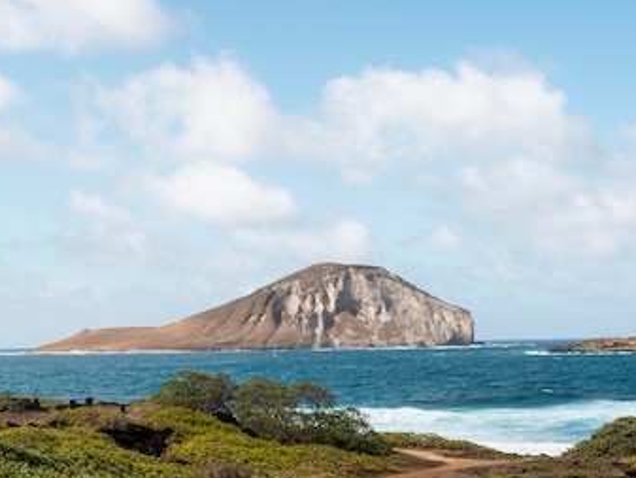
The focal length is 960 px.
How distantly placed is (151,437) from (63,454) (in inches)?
341

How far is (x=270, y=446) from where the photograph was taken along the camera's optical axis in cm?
2437

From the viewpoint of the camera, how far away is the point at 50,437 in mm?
20966

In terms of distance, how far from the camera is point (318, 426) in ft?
94.6

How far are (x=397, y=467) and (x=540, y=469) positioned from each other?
3932mm

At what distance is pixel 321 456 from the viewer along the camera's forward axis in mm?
24061

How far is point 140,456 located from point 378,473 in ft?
24.2

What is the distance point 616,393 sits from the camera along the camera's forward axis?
64414mm

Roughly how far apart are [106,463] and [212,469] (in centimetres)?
452

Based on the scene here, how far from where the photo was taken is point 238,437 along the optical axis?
25019 mm

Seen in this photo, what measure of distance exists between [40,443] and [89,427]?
189 inches

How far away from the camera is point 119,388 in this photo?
78.6m

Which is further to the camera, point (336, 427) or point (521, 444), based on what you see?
point (521, 444)

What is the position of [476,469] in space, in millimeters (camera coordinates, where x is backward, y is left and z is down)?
(-23394, -3886, 5646)

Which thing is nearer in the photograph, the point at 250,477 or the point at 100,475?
the point at 100,475

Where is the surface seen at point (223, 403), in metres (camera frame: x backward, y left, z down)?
(-30.99, 3.07, 5.34)

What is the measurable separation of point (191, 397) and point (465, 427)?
1773cm

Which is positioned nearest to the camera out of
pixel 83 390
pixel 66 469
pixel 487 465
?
pixel 66 469

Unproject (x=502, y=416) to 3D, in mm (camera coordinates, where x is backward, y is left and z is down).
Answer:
(-49180, -9492, 9116)

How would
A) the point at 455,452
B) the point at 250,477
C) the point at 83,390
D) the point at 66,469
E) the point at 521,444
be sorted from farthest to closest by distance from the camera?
1. the point at 83,390
2. the point at 521,444
3. the point at 455,452
4. the point at 250,477
5. the point at 66,469

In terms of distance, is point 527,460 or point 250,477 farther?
point 527,460

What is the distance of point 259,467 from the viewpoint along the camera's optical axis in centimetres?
2118

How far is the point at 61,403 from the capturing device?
3683 centimetres
